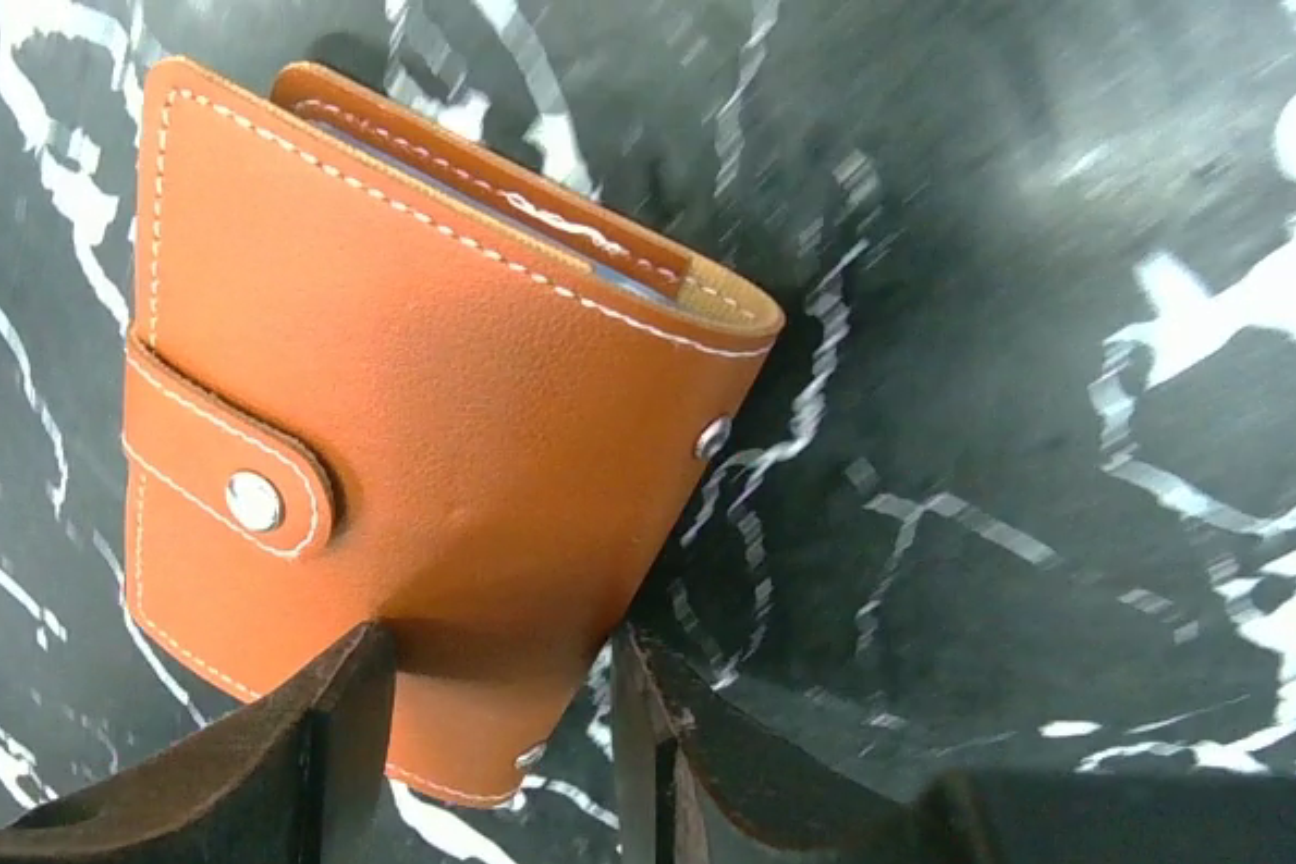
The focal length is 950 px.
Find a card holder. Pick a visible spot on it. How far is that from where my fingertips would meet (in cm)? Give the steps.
Where the fingertips would meet: at (496, 644), depth ≈ 14.9 cm
Card holder: at (445, 364), depth ≈ 11.3 cm
Forward = object depth − fingertip depth = 11.3 − 14.9 = -3.6 cm
Right of the fingertips ≈ -0.4 cm
Down from the fingertips ≈ -3.8 cm
Distance = √(forward² + right² + down²) = √((-3.6)² + (-0.4)² + (-3.8)²) = 5.2 cm
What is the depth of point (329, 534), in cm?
13.4
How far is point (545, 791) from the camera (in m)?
0.18
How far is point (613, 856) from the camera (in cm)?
19.0
